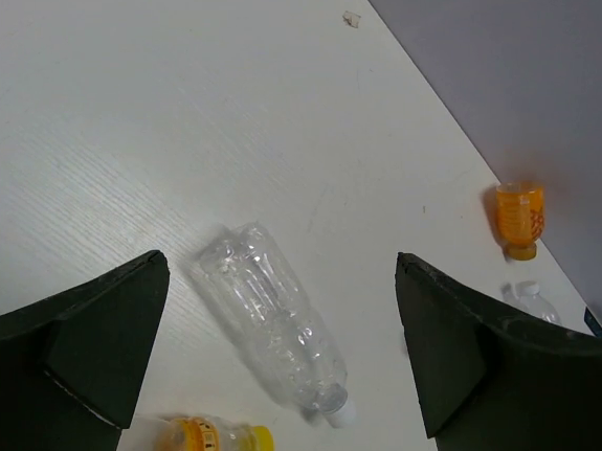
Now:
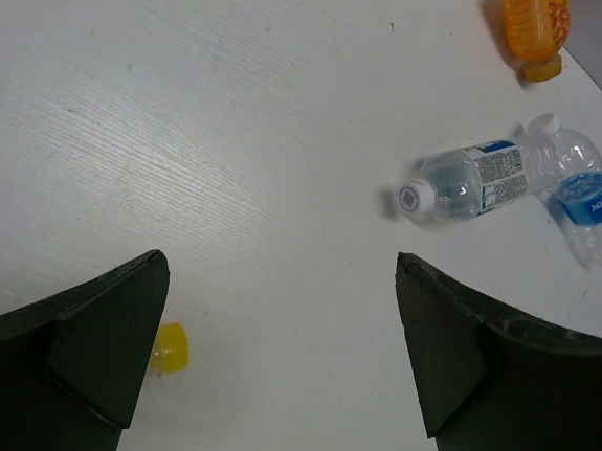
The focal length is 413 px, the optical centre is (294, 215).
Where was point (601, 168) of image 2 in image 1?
hidden
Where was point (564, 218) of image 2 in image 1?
hidden
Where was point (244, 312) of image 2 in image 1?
[302, 421]
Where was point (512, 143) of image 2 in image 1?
hidden
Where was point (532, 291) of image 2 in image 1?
hidden
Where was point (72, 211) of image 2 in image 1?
[203, 325]
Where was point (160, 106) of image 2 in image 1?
[271, 253]
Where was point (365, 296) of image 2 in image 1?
[386, 419]
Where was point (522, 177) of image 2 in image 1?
hidden
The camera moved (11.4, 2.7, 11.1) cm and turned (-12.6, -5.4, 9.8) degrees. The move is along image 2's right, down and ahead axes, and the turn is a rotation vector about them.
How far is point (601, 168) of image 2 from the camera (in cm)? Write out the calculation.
In image 1: hidden, so can't triangulate
Estimated depth: about 46.5 cm
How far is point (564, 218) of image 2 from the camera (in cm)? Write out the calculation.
In image 1: hidden, so can't triangulate
Estimated depth: about 53.5 cm
